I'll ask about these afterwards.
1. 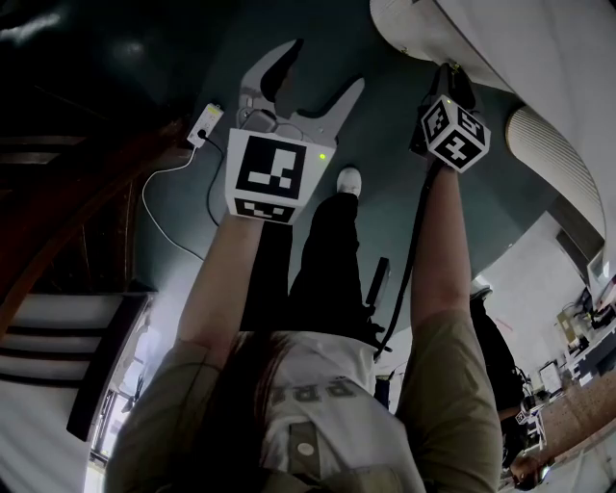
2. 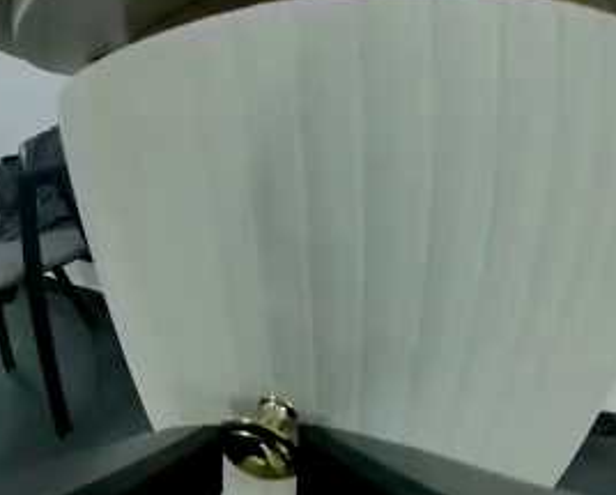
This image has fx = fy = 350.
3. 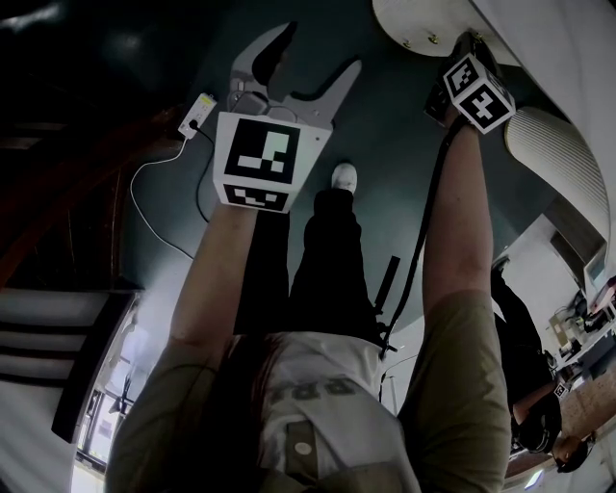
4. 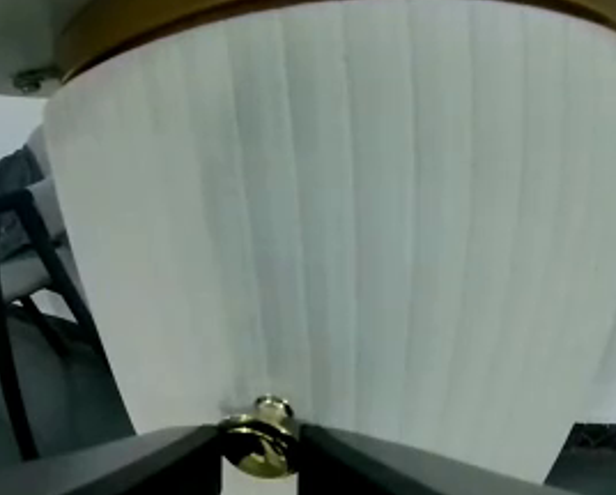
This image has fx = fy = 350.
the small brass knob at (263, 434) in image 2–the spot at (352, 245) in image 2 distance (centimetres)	6.3
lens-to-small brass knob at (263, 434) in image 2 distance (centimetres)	9.5
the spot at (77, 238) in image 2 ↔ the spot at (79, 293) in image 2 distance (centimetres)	49.2
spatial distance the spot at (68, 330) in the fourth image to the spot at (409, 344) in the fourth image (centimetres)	134.4
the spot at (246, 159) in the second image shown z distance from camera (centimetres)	8.0
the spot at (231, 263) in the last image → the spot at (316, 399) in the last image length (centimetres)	5.1
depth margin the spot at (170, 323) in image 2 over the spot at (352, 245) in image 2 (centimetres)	2.3
